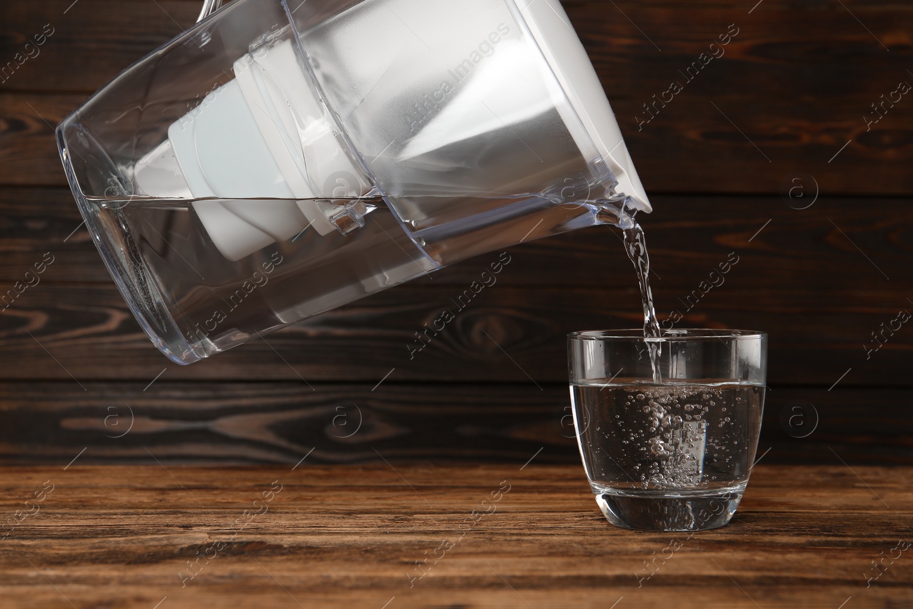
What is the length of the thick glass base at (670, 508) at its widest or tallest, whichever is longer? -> 6.0 centimeters.
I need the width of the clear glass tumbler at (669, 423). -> 8.3 centimeters.
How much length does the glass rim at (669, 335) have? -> 8.8 centimeters.
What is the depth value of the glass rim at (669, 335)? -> 50.4 centimeters.
